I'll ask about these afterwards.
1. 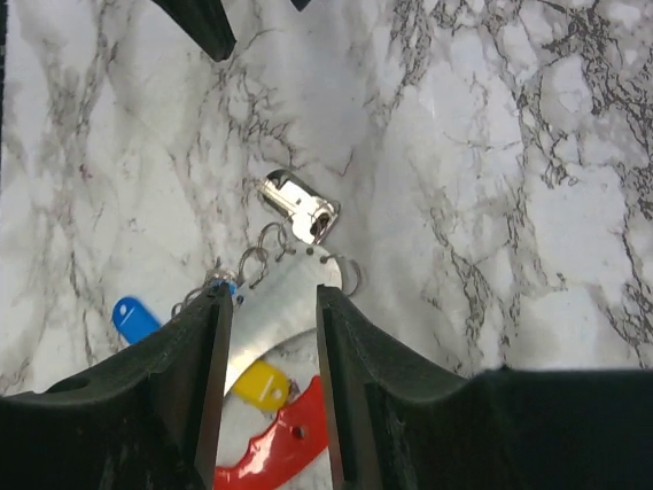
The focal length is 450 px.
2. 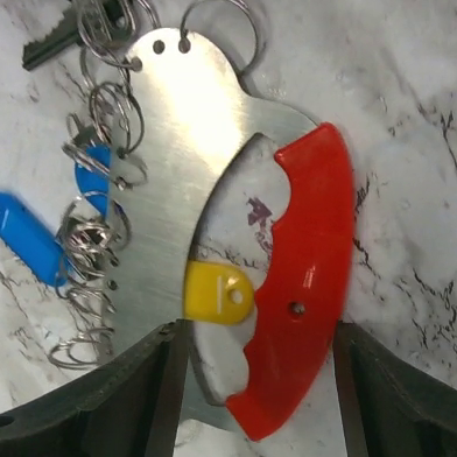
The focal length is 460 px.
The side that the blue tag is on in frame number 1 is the left.
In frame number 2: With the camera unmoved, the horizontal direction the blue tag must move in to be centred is right.
